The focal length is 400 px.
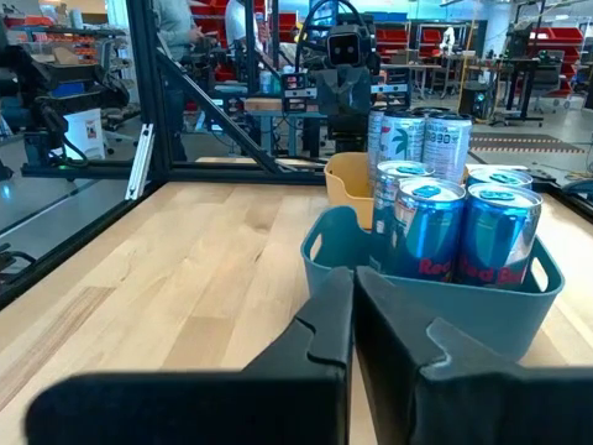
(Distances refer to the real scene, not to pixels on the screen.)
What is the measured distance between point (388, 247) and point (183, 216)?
1.280 ft

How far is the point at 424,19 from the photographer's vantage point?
4609mm

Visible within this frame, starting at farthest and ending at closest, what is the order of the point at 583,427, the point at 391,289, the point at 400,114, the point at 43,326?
the point at 400,114 → the point at 43,326 → the point at 391,289 → the point at 583,427

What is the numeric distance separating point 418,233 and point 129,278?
329mm

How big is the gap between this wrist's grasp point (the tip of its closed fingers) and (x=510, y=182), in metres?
0.265

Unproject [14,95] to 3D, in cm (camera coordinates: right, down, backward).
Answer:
(-51.0, -22.9, -74.2)

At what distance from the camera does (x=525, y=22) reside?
4.329 metres

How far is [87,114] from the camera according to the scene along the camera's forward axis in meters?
0.894

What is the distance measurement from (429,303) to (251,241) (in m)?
0.301

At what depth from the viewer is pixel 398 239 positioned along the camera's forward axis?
304 mm

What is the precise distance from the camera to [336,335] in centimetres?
6.8

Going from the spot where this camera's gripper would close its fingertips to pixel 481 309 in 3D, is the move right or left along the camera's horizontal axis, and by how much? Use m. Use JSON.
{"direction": "right", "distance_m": 0.115}

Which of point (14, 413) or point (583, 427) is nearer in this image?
point (583, 427)

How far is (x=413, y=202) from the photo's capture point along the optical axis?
284 millimetres

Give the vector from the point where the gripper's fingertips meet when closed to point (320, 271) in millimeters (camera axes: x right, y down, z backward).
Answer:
(3, 19, -196)

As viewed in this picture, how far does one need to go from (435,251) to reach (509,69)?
5066mm

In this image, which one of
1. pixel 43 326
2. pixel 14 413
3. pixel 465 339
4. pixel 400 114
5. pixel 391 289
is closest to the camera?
pixel 465 339

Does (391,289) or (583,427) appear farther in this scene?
(391,289)

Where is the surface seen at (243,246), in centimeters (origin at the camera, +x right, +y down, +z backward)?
(-6.8, 3.1, -53.0)

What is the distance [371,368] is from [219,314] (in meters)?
0.324

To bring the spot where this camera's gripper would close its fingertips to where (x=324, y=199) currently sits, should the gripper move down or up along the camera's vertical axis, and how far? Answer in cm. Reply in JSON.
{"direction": "up", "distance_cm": 5.7}

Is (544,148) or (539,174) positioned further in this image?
(544,148)

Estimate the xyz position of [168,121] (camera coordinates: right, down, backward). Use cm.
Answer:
(-23.7, -18.8, -75.6)

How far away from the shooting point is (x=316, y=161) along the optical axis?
2.861 feet

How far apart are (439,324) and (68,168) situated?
0.948m

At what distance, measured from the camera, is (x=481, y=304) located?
27.4 cm

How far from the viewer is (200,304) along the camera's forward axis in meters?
0.410
